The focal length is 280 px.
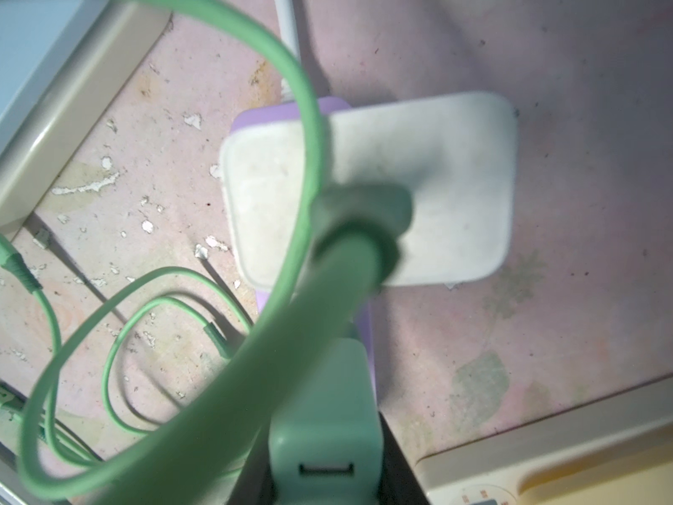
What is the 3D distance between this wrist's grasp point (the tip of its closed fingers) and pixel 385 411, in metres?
0.088

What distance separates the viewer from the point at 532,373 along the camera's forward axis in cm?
16.0

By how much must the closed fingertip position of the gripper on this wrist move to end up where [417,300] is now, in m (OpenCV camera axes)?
(0.048, -0.030, 0.059)

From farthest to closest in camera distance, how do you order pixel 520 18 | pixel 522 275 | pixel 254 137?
pixel 522 275
pixel 520 18
pixel 254 137

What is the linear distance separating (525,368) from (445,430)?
0.182ft

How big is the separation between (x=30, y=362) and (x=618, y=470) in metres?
0.330

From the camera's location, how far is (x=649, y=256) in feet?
0.480

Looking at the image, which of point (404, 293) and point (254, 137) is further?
point (404, 293)

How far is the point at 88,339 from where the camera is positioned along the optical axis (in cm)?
16.2

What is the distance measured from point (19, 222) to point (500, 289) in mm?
255

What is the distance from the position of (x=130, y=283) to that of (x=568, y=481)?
245 millimetres

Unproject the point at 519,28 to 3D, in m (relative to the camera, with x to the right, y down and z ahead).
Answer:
(0.076, -0.087, 0.127)

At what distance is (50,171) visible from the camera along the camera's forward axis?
0.433ft

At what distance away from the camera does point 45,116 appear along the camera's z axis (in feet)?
0.367

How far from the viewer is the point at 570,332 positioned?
0.155m

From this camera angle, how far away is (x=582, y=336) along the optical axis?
0.510 feet

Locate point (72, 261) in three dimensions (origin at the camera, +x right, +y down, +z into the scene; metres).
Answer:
(-0.150, 0.005, 0.151)

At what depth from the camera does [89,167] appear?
14.0cm

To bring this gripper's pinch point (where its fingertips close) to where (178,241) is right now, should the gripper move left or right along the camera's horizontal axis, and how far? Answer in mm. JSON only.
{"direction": "left", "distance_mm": 80}

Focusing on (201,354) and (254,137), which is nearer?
(254,137)

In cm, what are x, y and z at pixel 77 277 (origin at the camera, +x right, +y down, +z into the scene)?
(-15.0, 1.4, 15.4)

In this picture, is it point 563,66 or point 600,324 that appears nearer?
point 563,66

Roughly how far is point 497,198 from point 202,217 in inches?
5.21

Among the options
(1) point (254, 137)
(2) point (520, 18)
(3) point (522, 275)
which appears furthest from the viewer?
(3) point (522, 275)

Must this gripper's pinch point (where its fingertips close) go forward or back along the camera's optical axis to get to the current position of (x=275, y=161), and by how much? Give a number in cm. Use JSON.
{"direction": "back", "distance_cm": 2.5}

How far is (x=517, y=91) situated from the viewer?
0.132 m
